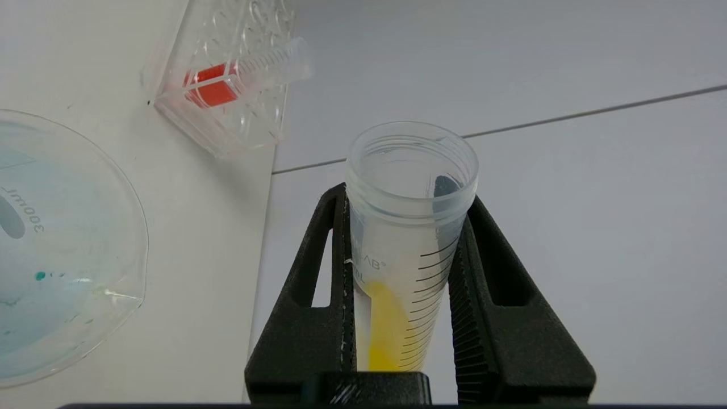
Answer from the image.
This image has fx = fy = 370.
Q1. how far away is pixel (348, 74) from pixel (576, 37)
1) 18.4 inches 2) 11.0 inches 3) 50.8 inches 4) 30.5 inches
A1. 2)

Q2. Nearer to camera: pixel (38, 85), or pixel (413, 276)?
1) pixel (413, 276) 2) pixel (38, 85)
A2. 1)

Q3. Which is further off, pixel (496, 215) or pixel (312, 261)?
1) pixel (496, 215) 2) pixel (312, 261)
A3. 1)

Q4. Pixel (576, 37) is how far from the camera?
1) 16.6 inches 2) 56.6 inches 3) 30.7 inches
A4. 1)

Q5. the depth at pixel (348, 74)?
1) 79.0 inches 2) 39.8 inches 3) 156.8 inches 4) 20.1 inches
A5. 4)

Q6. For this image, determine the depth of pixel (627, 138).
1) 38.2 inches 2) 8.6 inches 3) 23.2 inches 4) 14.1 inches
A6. 4)

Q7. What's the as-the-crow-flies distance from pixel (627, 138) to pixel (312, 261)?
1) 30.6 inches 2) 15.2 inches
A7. 2)

